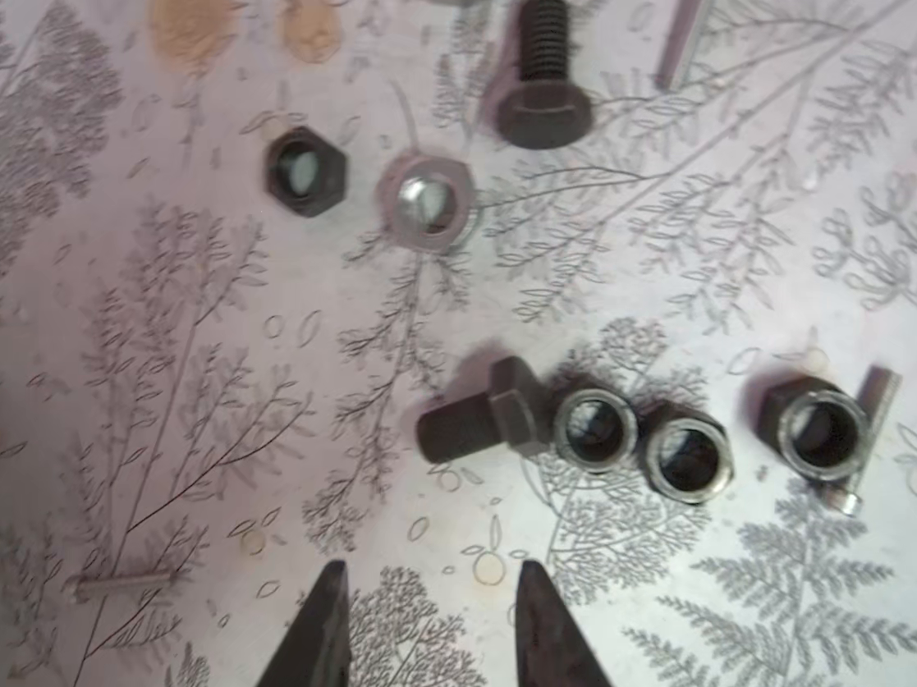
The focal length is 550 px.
Would you say the silver screw is less than 6 centimeters from the gripper's fingertips? (Y/N) N
Relative to my fingertips, how far to the side is the black bolt (centimetres)? right: 1.0 centimeters
Give the depth of the thin silver pin relative to the camera. I need it in centimetres. approx. 17.2 centimeters
As seen by the hand camera, should the hand move up or down to line up on the thin silver pin? down
can u tell if the thin silver pin is left or right of gripper left
Range to the black bolt (centimetres)? approx. 14.3 centimeters
